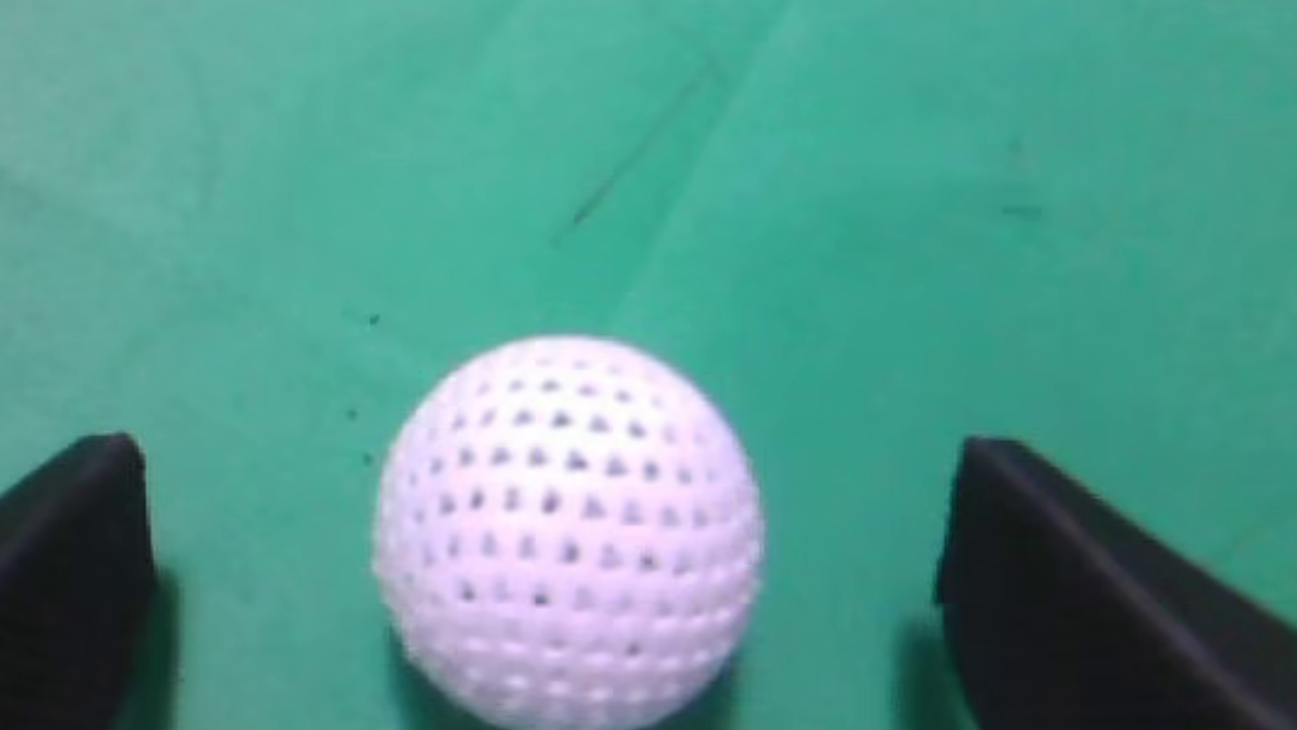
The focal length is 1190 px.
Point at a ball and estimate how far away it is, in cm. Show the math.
Position in the image: (570, 509)
Edges: (373, 538), (762, 538)
Size in pixels = 762 - 373 = 389 px
Actual size: about 3.8 cm
Distance = focal length * actual size / size in pixels = 1190 * 3.8 / 389 = 11.6 cm
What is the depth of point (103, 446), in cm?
11.1
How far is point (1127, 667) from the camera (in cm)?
8.7
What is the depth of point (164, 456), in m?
0.147
